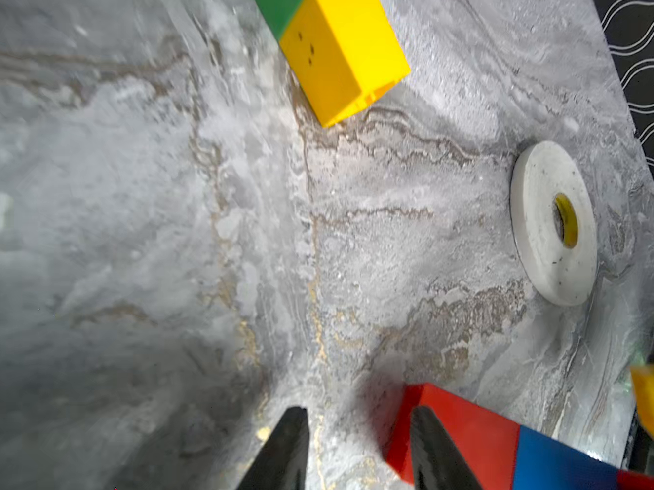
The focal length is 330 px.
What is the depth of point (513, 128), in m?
0.25
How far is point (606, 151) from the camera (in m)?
0.37
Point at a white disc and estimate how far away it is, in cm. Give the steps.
Pixel: (562, 269)
Edges: (540, 143), (567, 305)
Size in the image = √((567 − 540)² + (305 − 143)²) = 164 px
Physical size ≈ 11.6 cm
Distance from the camera = focal length × physical size ÷ size in the image = 330 × 11.6 ÷ 164 = 23.3 cm
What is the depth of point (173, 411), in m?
0.10
